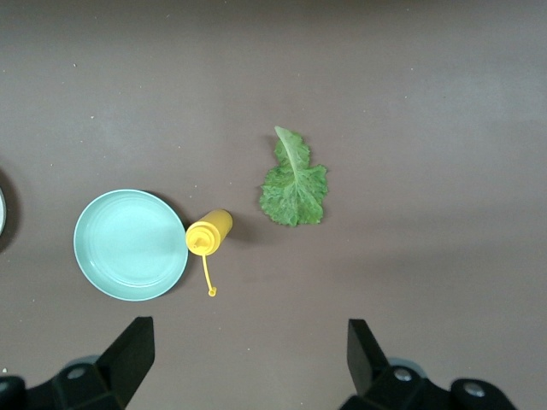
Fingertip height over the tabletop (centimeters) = 42.1
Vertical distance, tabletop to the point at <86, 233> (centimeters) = 1.7
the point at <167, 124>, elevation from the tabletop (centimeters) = 0.0
